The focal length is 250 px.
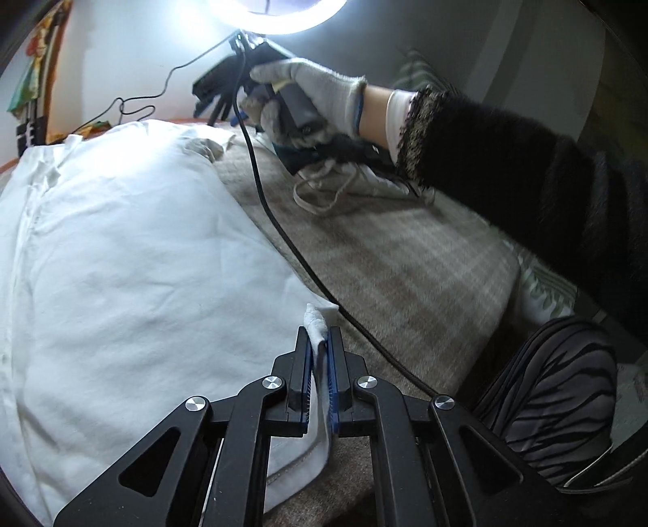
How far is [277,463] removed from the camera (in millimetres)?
85

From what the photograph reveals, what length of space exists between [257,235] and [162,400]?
13.9cm

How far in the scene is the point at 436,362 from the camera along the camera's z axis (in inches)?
6.69

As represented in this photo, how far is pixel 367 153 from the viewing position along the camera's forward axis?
1.018ft

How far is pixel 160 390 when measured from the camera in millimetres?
88

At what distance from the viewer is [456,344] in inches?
7.52

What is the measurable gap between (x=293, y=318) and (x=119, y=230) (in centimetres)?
14.6

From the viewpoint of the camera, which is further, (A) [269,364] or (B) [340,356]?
(A) [269,364]

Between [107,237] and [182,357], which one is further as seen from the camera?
[107,237]

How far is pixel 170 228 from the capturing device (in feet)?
0.54

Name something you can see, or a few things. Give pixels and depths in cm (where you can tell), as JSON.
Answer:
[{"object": "plaid blanket", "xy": [405, 264], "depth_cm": 24.8}, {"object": "black cable", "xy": [287, 241]}, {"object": "small white T-shirt", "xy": [141, 264], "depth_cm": 13.1}, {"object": "ring light", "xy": [283, 12]}]

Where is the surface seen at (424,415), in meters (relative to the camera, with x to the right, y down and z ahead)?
(0.032, 0.043, 0.062)

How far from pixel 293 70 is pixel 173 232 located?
0.549 ft

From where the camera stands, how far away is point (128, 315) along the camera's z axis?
10.6 centimetres

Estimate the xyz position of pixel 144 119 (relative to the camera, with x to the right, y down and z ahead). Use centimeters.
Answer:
(-35.0, -30.1, 34.1)

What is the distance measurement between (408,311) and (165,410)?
186 millimetres

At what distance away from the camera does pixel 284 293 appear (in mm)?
156

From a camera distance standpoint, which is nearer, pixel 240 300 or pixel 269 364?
pixel 269 364
